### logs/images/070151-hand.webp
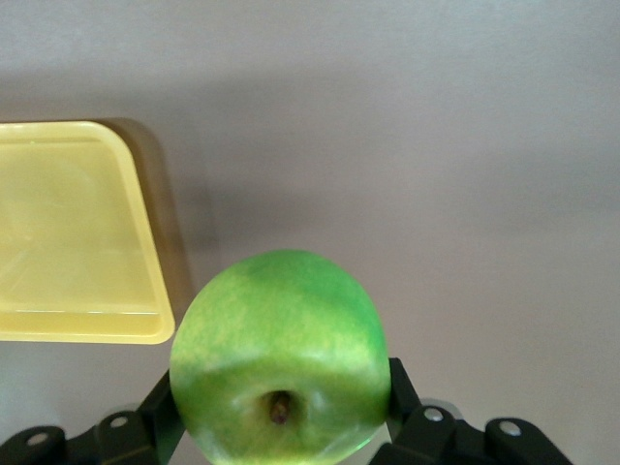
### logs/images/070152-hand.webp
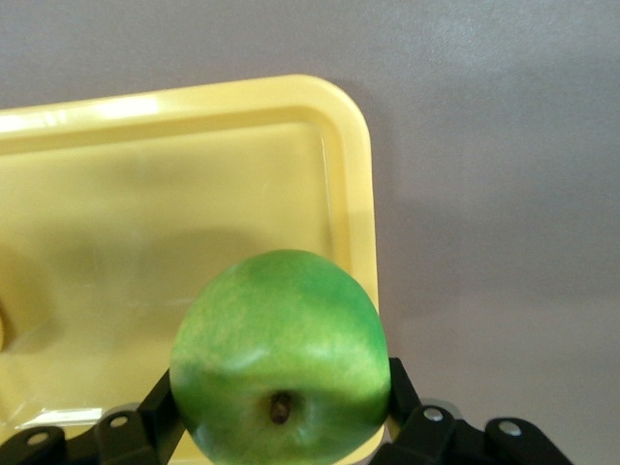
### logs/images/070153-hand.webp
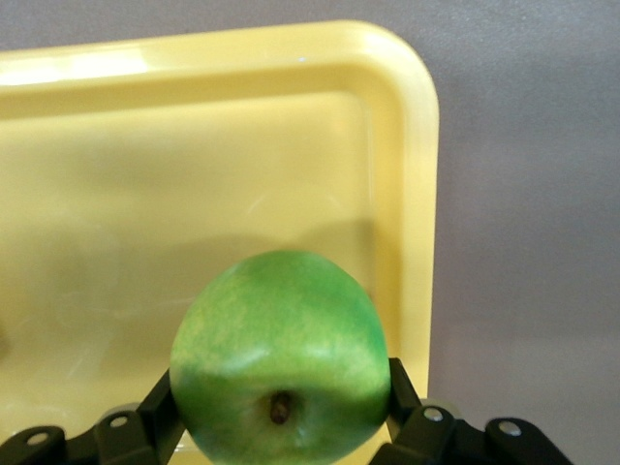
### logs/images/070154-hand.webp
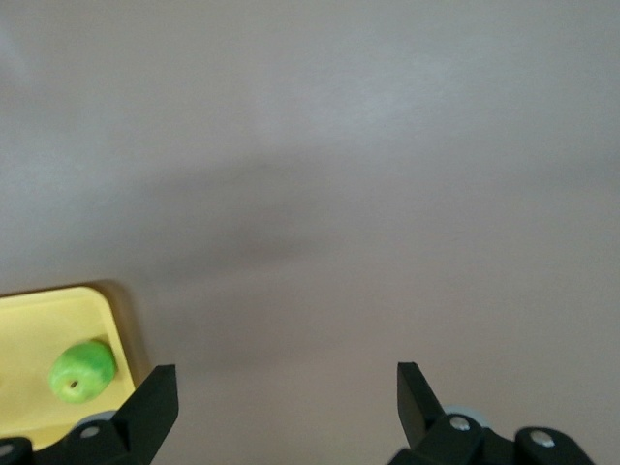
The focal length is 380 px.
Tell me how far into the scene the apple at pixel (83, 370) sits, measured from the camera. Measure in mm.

Approx. 511 mm.

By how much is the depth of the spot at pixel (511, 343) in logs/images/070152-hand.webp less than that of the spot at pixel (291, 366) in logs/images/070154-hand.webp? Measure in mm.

326 mm.

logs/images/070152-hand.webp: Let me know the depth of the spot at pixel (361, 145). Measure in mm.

Approx. 187 mm.

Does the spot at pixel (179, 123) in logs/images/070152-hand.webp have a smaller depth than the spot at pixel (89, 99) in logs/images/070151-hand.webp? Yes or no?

Yes.

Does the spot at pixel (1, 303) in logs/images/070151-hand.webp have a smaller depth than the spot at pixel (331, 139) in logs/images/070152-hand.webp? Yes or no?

No.

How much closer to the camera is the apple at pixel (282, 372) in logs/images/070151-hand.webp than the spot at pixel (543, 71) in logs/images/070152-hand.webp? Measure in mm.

92 mm.

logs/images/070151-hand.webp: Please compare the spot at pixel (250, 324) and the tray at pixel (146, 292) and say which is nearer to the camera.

The spot at pixel (250, 324).

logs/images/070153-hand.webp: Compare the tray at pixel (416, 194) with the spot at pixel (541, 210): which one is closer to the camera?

The tray at pixel (416, 194).

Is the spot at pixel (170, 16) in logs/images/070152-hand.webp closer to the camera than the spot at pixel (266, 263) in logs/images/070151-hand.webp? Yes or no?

No.

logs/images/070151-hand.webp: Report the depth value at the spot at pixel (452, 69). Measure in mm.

Approx. 318 mm.

